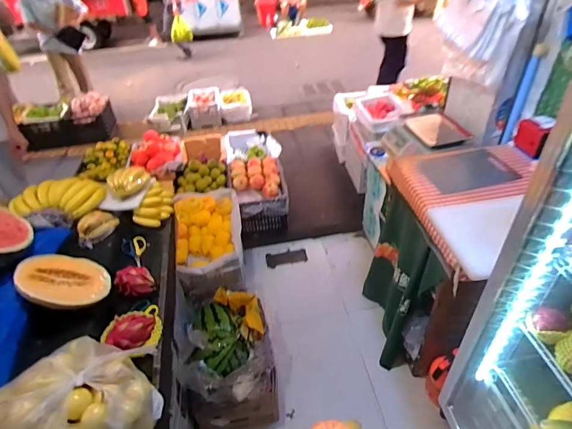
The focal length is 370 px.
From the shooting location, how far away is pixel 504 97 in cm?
171.4

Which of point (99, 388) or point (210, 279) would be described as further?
point (210, 279)

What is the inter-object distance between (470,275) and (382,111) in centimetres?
179.5

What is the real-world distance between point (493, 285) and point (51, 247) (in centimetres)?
127.4

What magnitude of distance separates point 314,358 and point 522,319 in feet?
3.551

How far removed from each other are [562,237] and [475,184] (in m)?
0.840

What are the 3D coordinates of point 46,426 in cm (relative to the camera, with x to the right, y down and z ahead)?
(-41.7, 37.0, 64.9)

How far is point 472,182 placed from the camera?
165.4 centimetres

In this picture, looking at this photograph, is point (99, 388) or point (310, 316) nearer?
point (99, 388)

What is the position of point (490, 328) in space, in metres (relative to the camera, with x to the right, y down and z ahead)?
(0.633, 0.353, 1.153)

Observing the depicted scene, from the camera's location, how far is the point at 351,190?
2907mm

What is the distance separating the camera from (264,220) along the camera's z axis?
2426 mm

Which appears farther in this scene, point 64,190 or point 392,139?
point 392,139

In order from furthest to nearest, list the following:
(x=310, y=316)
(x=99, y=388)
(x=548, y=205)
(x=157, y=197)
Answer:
(x=310, y=316)
(x=157, y=197)
(x=548, y=205)
(x=99, y=388)

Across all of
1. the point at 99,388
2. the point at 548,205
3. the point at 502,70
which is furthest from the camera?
the point at 502,70

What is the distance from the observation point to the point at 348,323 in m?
1.986

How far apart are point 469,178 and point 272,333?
112.9 centimetres

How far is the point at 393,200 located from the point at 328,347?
839mm

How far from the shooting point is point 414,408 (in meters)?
1.745

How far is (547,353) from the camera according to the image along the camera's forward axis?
0.989 meters

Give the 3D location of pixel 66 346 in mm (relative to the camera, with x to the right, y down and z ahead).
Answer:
(-479, 286, 810)

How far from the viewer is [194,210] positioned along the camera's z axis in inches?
80.15

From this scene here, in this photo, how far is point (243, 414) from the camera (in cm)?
160.7
